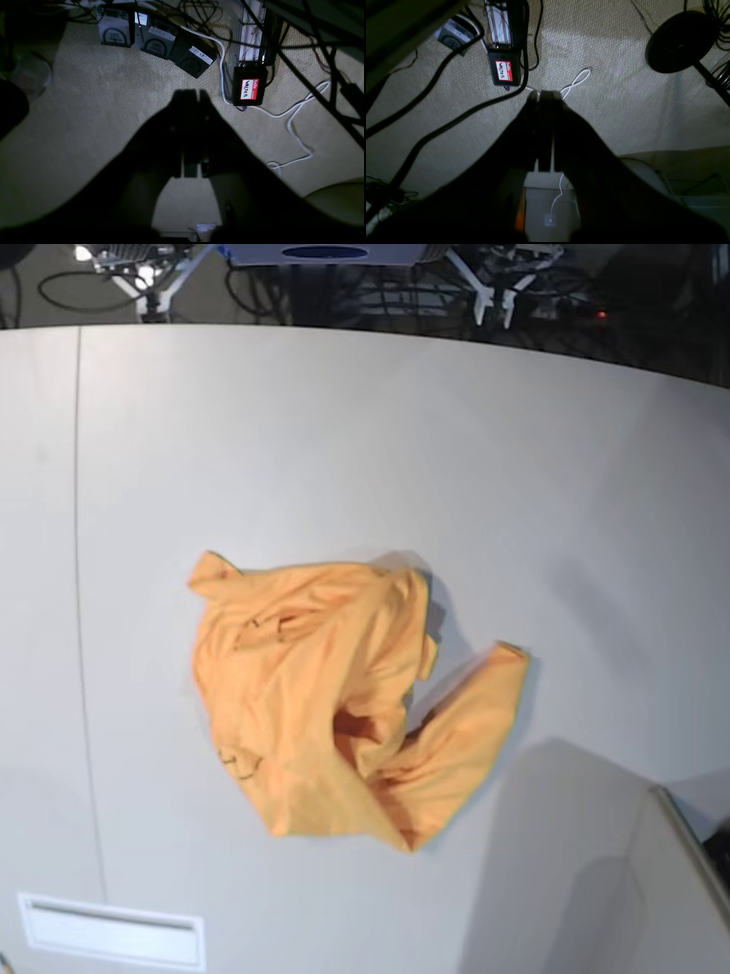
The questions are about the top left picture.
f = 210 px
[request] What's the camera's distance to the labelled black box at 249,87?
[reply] The labelled black box at 249,87 sits about 56.0 centimeters away.
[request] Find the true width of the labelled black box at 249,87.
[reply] It measures about 8.7 centimeters.
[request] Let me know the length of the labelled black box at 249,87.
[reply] It's 12.3 centimeters long.
